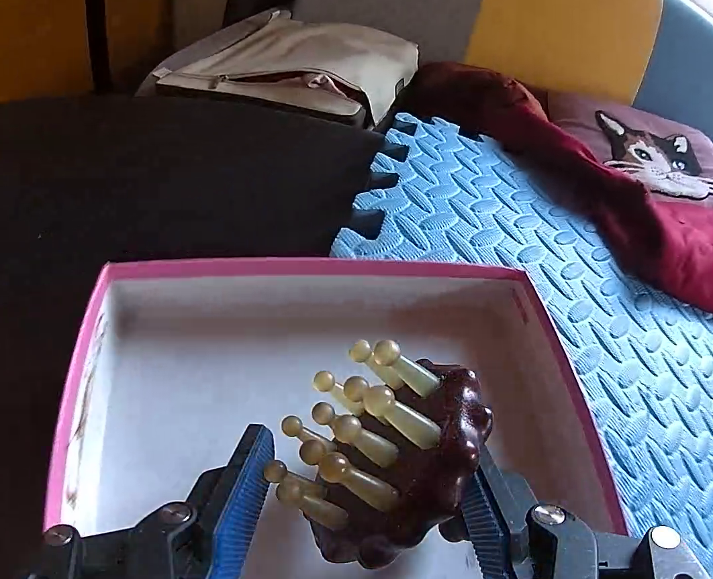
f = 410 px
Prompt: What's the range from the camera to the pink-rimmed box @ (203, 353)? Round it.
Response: 16 cm, roughly.

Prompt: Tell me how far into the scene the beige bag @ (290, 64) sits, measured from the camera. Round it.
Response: Depth: 43 cm.

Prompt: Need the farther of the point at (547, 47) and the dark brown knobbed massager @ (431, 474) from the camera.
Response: The point at (547, 47) is more distant.

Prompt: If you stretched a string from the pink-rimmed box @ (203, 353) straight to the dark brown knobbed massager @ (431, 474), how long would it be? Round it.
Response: That's roughly 11 cm.

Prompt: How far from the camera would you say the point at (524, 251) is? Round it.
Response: Its depth is about 24 cm.

